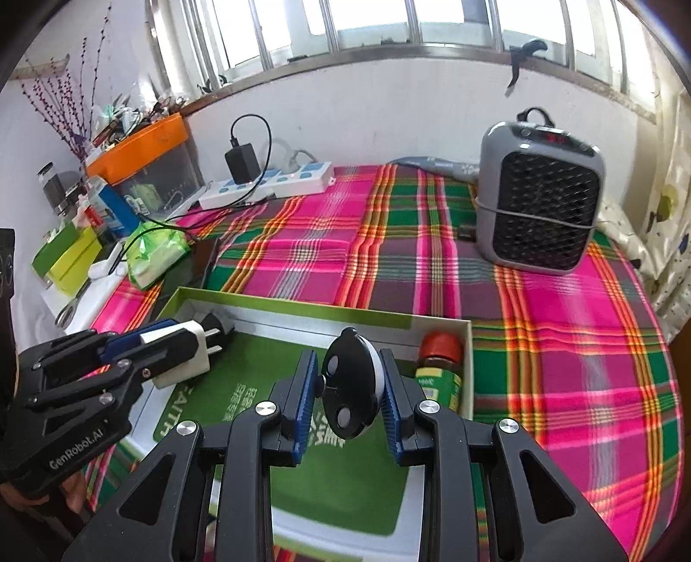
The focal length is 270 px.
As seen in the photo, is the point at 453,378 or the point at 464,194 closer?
the point at 453,378

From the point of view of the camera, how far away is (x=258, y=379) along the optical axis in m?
0.179

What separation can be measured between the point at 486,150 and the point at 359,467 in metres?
0.240

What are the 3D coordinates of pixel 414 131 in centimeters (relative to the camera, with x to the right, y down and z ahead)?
(12.1, -27.1, 38.6)

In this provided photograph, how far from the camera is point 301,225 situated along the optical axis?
32.5 centimetres

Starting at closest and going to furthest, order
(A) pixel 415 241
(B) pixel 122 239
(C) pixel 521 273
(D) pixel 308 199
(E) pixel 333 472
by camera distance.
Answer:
(E) pixel 333 472 → (C) pixel 521 273 → (A) pixel 415 241 → (D) pixel 308 199 → (B) pixel 122 239

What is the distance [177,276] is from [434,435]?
1.086ft

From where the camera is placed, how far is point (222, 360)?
0.635 feet

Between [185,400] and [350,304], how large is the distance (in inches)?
6.27

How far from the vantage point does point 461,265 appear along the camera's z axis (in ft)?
0.749

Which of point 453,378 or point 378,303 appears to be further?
point 378,303

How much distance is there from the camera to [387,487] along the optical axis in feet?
0.395

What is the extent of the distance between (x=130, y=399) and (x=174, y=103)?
2.007ft

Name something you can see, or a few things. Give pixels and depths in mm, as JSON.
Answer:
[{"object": "charger", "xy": [188, 371], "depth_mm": 137}, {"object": "grey heater", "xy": [540, 195], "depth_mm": 154}, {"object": "box", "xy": [302, 308], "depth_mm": 181}, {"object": "green printed card", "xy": [259, 389], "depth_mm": 174}, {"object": "round black-and-white gadget", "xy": [352, 389], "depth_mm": 101}, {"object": "black plug", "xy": [216, 324], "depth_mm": 194}]

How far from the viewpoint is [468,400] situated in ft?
0.390

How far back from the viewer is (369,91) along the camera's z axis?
356mm

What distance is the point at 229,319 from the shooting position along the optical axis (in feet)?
0.690

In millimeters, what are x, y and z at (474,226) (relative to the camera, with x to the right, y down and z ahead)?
(143, -69, 259)
